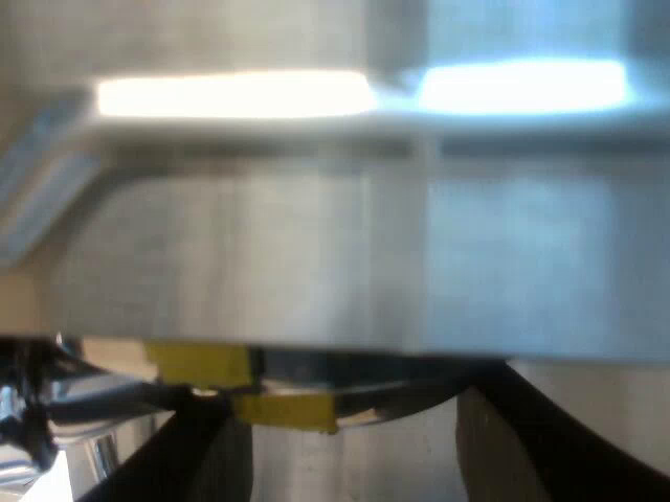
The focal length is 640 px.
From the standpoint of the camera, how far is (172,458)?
8.5 cm

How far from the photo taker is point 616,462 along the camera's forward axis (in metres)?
0.079

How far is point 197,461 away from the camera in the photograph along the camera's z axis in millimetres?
85

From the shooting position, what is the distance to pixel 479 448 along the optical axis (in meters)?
0.106

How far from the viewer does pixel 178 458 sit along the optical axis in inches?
3.33
